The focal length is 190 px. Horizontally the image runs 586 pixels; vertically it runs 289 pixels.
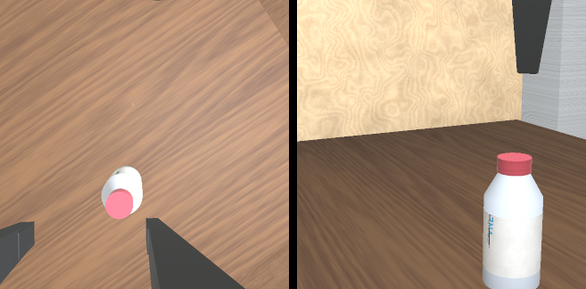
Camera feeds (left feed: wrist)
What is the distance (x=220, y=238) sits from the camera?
1.095 ft

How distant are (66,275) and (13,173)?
19.4cm

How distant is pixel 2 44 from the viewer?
1.026ft

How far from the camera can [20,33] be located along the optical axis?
0.313 metres

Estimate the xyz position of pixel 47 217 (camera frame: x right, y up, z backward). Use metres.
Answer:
(-0.160, -0.122, -0.323)

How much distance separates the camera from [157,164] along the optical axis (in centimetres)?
32.6

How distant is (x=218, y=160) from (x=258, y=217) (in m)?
0.125

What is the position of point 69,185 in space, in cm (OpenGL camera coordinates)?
(-12.5, -6.7, -32.3)

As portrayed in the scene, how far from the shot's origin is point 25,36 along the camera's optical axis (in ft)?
1.029

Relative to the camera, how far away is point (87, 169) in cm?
32.3

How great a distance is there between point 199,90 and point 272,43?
15.1 centimetres

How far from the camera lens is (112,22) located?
1.041 feet

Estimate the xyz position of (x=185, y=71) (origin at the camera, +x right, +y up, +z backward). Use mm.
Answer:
(70, 124, -323)

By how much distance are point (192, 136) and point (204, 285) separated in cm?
28.2

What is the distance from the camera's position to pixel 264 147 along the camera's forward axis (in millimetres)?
331

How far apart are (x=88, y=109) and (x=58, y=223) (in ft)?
0.648

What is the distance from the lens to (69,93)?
318 mm
